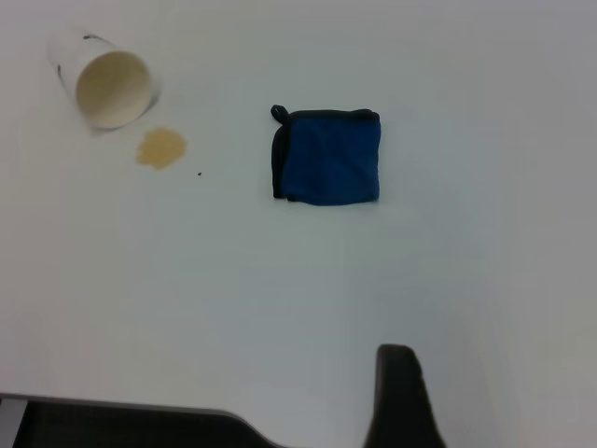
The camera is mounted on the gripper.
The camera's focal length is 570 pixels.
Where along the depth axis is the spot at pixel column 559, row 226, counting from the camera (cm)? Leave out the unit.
53.8

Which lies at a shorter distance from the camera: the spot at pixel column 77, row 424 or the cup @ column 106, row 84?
spot at pixel column 77, row 424

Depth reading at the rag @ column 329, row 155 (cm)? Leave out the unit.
57.8

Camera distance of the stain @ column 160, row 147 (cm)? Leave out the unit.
60.9

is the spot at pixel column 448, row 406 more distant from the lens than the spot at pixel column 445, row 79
no

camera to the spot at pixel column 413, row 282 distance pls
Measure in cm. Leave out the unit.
51.5

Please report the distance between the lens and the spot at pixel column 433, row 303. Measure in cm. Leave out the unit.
50.4

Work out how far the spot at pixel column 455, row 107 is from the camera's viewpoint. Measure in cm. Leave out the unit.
61.9

